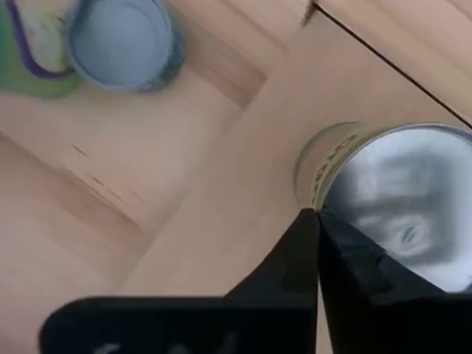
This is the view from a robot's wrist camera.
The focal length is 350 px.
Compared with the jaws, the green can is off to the left.
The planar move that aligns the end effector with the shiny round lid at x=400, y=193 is 2.9 centimeters to the right and 0.3 centimeters up.
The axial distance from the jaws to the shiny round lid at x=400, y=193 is 1.4 centimeters.
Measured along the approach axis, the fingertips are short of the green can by 7.6 centimeters.
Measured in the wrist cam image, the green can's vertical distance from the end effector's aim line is 4.7 centimeters up.
